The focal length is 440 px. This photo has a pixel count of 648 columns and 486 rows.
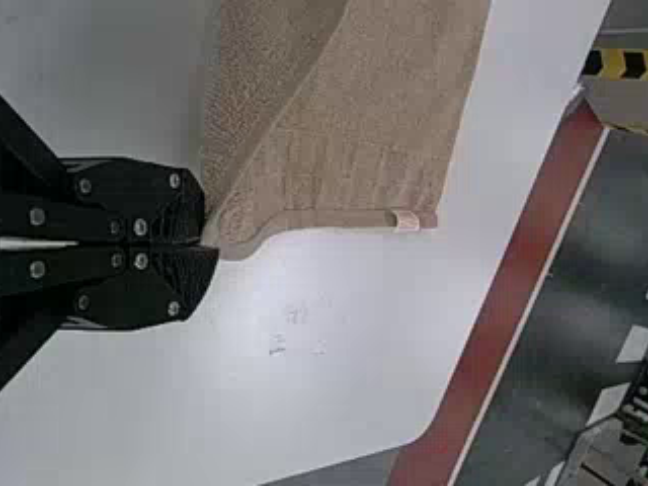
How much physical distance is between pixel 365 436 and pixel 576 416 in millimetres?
5691

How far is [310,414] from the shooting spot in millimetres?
425

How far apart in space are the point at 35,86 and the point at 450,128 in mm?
300

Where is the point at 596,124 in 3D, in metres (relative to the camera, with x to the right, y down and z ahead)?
(1.684, -0.735, 2.557)

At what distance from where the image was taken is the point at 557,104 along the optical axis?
52.4cm

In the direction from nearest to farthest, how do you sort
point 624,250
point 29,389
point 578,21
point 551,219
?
point 29,389, point 578,21, point 551,219, point 624,250

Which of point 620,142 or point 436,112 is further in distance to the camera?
point 620,142

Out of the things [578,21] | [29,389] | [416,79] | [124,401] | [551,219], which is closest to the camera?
[29,389]

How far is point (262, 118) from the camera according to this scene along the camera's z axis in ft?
0.91

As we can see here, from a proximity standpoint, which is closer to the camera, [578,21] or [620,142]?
[578,21]

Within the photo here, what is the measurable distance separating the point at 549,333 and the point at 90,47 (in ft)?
12.22

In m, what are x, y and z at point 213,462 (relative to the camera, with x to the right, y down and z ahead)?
(-0.089, 0.179, 0.367)

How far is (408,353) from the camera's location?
49.7cm

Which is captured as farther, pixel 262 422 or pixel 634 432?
pixel 634 432

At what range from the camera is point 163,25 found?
24.7 cm

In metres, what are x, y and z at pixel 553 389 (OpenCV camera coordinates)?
(2.169, 1.388, 3.953)

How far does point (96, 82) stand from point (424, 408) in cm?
51.3

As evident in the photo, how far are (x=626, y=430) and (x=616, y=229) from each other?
524.2cm

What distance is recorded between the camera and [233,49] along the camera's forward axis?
0.871 feet

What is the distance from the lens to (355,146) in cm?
33.0

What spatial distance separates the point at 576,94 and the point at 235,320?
7.016ft

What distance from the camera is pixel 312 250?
1.177 feet

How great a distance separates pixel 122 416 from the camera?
0.999 feet
